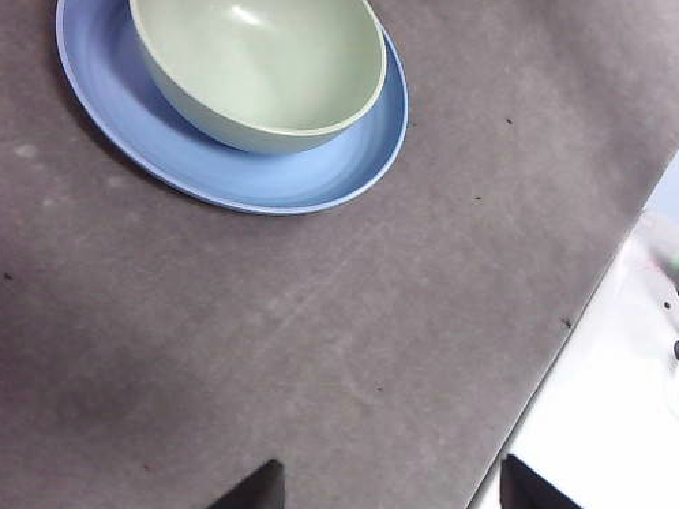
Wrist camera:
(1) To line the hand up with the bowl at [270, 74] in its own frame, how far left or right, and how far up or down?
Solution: Move 7.9 cm to the left and 8.3 cm up.
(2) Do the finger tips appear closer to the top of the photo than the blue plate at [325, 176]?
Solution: No.
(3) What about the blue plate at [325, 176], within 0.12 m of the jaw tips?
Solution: no
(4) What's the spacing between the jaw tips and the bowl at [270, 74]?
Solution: 33.6 cm from the fingertips.
